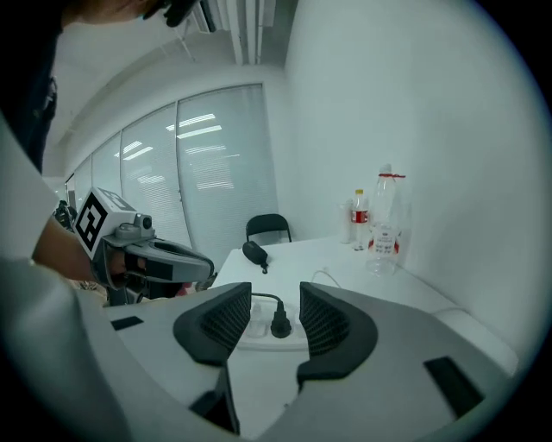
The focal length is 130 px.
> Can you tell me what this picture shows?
A wide-angle view past two dark gripper jaws shows a white table with bottles, a black plug and cable, and a dark bulb-shaped object, with another handheld device at the left and a chair behind.
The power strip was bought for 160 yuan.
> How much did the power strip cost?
160 yuan
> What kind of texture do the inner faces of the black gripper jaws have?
Ridged
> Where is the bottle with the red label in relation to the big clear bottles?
It is next to them, on the table.
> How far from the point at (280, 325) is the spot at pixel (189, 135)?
roughly 71.7 inches
